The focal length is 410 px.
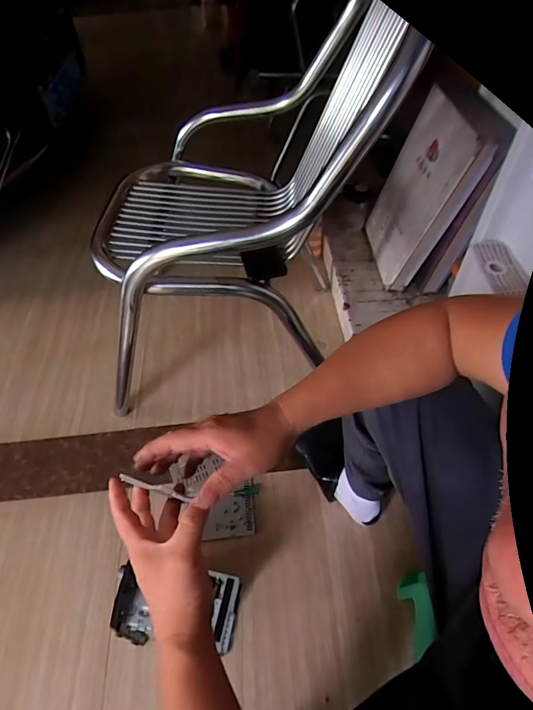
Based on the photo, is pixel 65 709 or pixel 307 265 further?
pixel 307 265

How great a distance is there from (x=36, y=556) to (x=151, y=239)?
72.2 cm

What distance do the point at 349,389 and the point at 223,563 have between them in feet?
1.874

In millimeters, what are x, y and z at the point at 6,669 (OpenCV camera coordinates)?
(-485, 587, 771)

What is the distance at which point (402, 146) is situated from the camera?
4.224ft

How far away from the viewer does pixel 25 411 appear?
1.121 metres

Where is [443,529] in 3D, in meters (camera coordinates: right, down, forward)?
(0.216, 0.212, 0.503)

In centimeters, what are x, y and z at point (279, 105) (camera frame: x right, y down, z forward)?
(3.2, -60.9, 100.7)

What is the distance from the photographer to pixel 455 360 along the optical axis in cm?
44.0

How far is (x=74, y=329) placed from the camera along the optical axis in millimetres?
1252

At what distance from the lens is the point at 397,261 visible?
116.9 centimetres

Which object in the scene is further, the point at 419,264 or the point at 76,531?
the point at 419,264

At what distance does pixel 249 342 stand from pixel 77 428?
52.5 cm

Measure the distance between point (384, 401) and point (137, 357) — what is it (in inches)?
34.14

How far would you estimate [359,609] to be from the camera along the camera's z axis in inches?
30.91

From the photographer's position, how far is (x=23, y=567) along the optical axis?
873 millimetres

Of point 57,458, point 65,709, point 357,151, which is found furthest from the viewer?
point 57,458

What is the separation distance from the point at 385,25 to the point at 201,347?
0.828m

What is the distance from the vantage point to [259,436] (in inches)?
16.01

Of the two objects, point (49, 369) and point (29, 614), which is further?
point (49, 369)

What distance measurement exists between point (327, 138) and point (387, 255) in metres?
0.410

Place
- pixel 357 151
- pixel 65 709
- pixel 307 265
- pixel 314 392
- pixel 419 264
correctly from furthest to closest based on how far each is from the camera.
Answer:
pixel 307 265 → pixel 419 264 → pixel 65 709 → pixel 357 151 → pixel 314 392

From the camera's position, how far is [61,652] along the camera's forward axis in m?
0.784
